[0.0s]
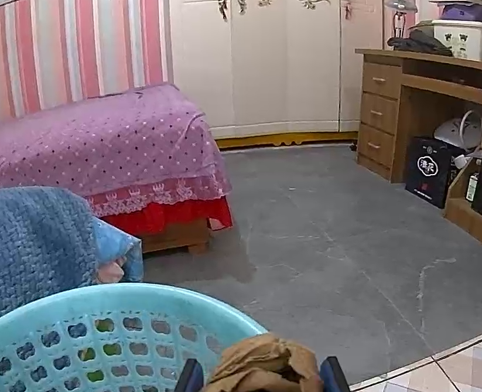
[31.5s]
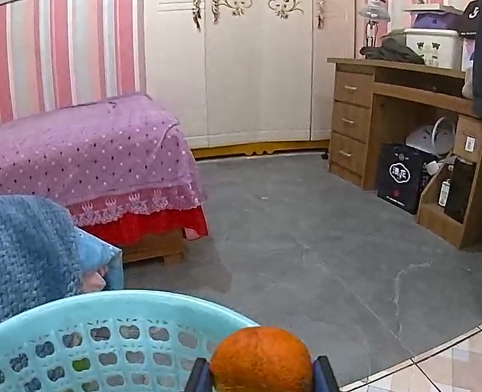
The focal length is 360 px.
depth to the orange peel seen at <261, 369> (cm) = 10
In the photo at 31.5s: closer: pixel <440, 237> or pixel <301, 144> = pixel <440, 237>
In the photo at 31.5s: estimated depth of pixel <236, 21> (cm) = 232
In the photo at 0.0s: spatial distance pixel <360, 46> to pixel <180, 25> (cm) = 131
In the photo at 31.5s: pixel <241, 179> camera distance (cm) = 214
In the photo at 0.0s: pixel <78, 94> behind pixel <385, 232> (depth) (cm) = 136
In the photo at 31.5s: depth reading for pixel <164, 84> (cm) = 231
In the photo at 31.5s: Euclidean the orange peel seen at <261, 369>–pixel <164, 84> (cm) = 241
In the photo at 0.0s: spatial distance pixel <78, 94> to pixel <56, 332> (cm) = 292
